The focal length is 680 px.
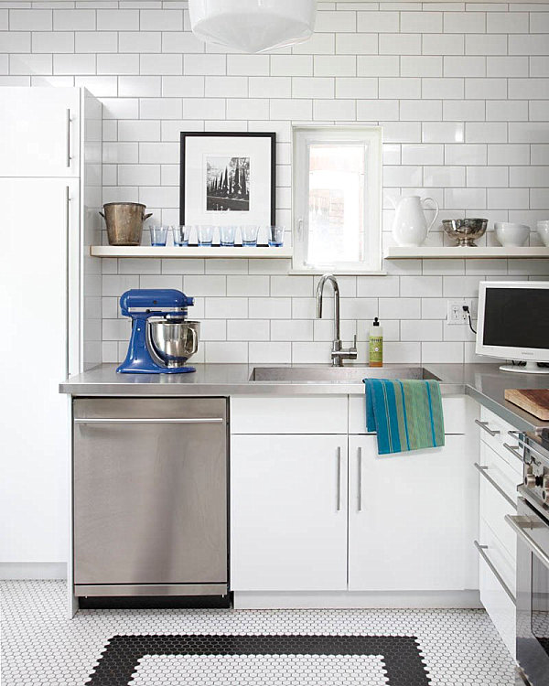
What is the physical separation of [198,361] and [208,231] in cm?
63

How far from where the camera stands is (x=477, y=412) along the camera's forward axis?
2574 mm

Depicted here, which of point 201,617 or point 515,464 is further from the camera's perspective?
point 201,617

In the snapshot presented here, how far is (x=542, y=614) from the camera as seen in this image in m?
1.69

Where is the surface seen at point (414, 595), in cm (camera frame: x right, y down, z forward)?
(55, 100, 268)

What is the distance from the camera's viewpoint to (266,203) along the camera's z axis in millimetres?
3221

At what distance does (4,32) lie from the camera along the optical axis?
3.20 m

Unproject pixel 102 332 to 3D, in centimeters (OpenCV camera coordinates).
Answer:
(-82, -5, 326)

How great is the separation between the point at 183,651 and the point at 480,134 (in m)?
2.58

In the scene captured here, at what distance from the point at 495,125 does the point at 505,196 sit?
0.34 meters

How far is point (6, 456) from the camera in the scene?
289 centimetres

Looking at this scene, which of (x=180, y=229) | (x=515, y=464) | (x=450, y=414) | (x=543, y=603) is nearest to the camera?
(x=543, y=603)

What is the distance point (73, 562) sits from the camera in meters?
2.61

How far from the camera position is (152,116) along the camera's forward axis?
3225 millimetres

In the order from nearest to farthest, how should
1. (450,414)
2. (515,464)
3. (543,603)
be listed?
(543,603) < (515,464) < (450,414)

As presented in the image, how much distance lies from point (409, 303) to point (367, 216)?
475mm

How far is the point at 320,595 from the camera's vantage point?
8.75 feet

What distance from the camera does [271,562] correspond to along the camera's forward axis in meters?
2.61

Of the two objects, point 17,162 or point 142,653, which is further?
point 17,162

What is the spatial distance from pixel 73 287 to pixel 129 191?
0.61 meters

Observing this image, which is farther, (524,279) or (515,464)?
(524,279)

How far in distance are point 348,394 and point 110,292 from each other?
1.35 metres

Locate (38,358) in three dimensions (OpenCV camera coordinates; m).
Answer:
(-1.00, 0.06, 2.89)
